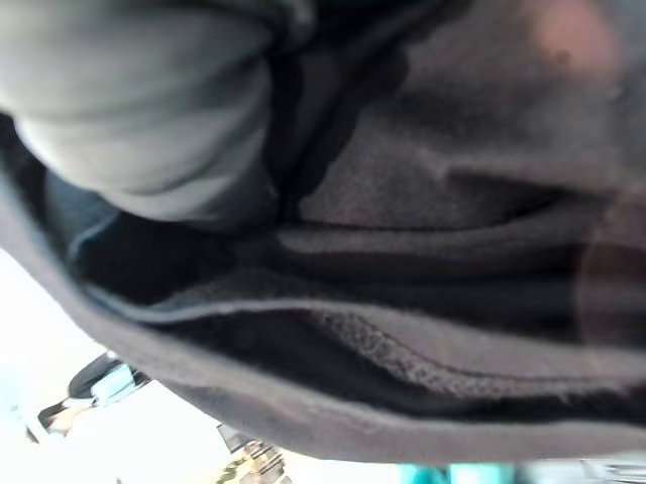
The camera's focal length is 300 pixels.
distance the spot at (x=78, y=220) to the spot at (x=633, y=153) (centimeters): 11.2
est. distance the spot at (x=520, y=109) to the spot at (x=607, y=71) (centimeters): 1.7
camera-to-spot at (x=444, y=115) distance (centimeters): 6.7
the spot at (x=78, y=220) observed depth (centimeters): 6.1
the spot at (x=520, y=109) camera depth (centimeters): 6.7
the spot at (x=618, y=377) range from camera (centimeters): 6.6
